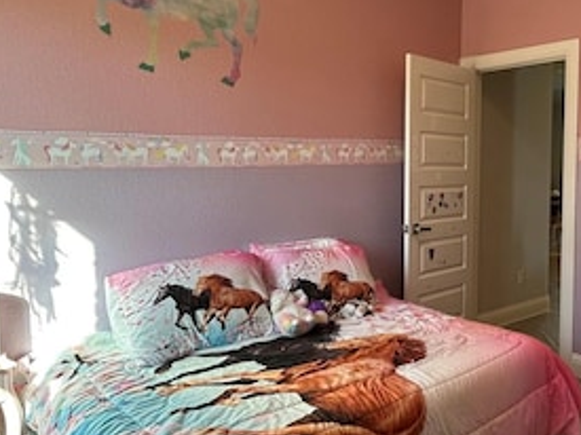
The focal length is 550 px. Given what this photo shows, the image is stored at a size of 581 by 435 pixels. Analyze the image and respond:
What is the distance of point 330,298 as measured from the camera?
272 cm

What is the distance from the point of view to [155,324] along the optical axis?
2.38m

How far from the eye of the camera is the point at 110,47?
8.60 feet

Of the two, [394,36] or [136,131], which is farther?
[394,36]

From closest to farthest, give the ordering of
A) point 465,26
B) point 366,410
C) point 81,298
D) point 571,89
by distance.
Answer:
point 366,410 < point 81,298 < point 571,89 < point 465,26

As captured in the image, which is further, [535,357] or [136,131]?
[136,131]

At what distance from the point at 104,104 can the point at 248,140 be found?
0.71 m

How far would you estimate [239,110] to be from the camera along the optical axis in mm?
2962

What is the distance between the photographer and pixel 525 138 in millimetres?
4342

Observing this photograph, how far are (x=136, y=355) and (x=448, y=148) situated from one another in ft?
7.43

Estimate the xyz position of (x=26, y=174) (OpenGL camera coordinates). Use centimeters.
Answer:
(-103, 18, -249)

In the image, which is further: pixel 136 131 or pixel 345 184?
pixel 345 184

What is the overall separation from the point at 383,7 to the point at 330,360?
2.30m

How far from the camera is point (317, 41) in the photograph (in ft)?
10.5

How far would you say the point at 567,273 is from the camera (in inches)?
128

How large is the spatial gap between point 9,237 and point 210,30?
4.21 feet

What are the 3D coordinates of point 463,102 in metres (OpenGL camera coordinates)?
(1.20, 0.79, -3.60)

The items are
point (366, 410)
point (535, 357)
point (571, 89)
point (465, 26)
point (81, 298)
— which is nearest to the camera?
point (366, 410)

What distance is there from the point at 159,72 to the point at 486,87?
8.30ft

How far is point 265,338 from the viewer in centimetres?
251

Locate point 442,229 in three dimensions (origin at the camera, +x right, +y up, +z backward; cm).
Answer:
(103, -7, -355)

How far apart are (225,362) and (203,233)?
2.72 feet

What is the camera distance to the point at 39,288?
2554 mm
